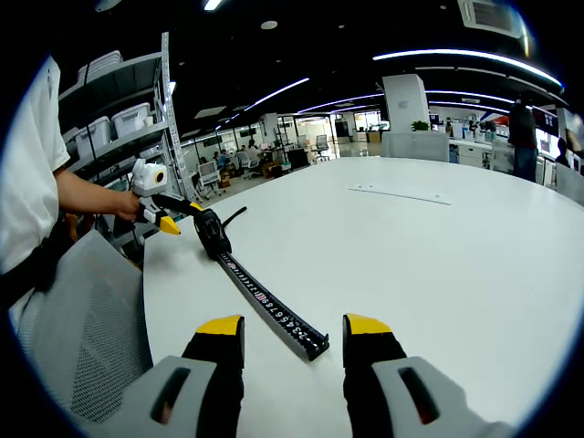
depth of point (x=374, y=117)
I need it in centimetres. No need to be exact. 484
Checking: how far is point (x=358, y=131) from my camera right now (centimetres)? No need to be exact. 516
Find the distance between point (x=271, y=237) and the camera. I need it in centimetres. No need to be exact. 37
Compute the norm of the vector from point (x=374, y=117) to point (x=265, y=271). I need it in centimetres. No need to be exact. 617
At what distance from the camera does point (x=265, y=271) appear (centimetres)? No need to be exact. 28
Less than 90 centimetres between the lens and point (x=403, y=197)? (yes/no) yes
